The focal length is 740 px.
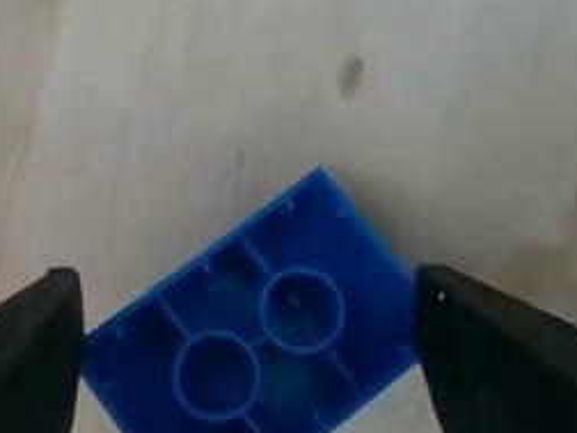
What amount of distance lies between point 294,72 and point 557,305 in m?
0.051

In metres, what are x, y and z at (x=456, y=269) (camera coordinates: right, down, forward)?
(0.024, 0.008, 0.116)

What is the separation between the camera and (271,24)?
0.373 feet

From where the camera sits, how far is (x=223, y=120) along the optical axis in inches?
4.67

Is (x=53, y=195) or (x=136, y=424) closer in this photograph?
(x=136, y=424)

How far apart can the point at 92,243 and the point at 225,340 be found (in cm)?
3.6

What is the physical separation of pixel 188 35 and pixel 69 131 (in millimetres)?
27

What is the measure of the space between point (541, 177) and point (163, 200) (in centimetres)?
5.8

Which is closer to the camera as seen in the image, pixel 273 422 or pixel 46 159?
pixel 273 422

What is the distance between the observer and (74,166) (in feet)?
0.413

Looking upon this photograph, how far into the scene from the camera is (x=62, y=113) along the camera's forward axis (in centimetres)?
12.4

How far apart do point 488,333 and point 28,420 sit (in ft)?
0.171

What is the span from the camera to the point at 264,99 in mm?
117

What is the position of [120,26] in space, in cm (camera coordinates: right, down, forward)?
(-2.8, -3.2, 11.9)

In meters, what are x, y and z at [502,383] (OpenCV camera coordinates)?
(0.023, 0.018, 0.088)

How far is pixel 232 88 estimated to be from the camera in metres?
0.117

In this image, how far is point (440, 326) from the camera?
102 millimetres

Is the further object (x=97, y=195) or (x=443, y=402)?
(x=97, y=195)

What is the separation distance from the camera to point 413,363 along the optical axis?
0.111 meters

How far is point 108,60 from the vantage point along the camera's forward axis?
12.0 cm

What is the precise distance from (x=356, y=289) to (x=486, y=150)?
0.028 meters
